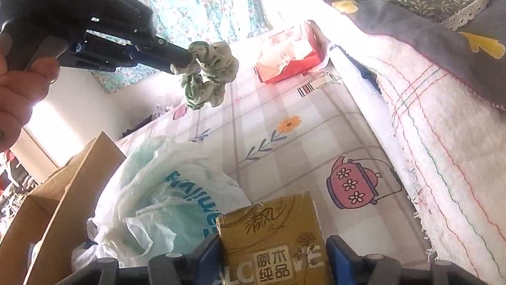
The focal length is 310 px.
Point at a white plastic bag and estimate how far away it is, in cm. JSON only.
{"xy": [156, 205], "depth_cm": 26.3}
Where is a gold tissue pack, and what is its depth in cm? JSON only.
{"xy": [276, 263], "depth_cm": 11.3}
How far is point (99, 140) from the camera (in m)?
0.457
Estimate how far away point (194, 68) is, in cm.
28.8
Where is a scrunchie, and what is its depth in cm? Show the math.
Pixel: (209, 76)
Endpoints: (180, 82), (238, 63)
Size in pixels = √((238 − 180)² + (82 − 63)²) = 61 px
True size ≈ 6.3 cm
Distance = focal length × true size ÷ size in pixels = 310 × 6.3 ÷ 61 = 32.0 cm
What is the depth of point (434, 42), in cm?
25.3
